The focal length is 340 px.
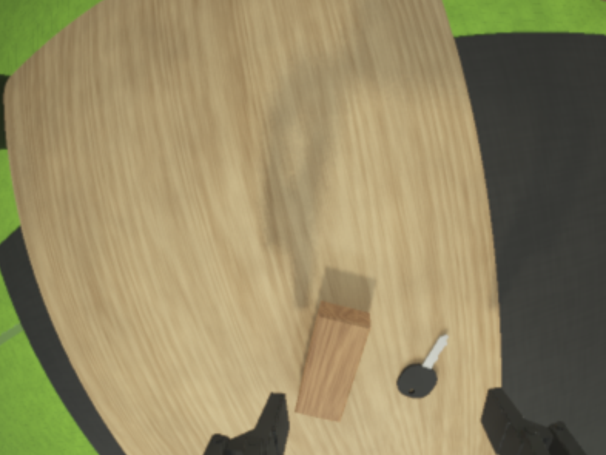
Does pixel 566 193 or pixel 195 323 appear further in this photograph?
pixel 195 323

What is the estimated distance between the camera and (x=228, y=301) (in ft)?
0.617

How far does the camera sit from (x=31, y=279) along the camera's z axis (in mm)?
214

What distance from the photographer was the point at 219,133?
174mm

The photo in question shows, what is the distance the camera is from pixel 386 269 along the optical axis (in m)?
0.172

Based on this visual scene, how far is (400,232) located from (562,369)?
15.4 cm

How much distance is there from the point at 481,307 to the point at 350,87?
0.460 ft

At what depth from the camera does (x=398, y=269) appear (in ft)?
0.562

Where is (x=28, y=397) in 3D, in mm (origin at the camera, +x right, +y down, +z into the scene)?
(-1765, 898, 1419)

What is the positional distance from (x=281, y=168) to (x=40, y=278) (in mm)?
211

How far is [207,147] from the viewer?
0.176 m

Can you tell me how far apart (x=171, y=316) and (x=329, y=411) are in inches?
4.39

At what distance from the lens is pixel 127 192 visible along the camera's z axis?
0.188 metres

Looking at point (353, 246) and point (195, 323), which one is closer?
point (353, 246)

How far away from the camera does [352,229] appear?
0.563 feet

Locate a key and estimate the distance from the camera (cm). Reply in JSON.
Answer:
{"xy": [421, 374], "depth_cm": 17.5}

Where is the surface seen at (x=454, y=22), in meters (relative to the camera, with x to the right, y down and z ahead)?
(0.427, -0.666, 0.851)

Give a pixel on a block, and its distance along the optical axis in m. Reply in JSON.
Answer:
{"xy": [332, 361], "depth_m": 0.164}
